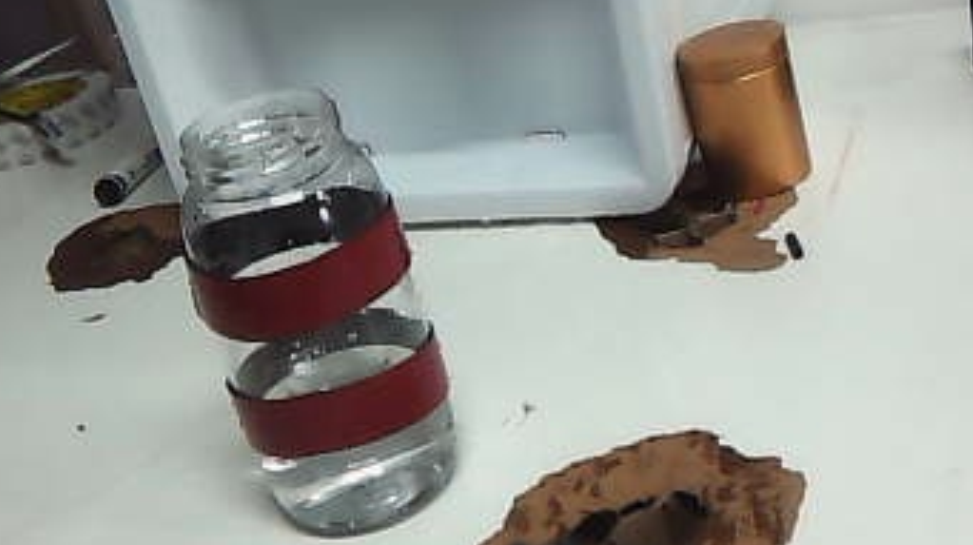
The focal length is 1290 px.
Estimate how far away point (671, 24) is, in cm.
54.4
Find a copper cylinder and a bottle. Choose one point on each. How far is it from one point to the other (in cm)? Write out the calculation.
Copper cylinder: at (734, 67), depth ≈ 53.1 cm
Bottle: at (295, 246), depth ≈ 36.0 cm
Gap in the image plane ≈ 16.7 cm
Depth gap = 53.1 - 36.0 = 17.1 cm
Total distance = √(gap in the image plane² + depth gap²) = √(16.7² + 17.1²) = 23.9 cm
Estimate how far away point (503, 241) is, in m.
0.559
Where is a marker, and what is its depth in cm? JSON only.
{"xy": [124, 181], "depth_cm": 72.5}
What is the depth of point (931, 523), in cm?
34.8
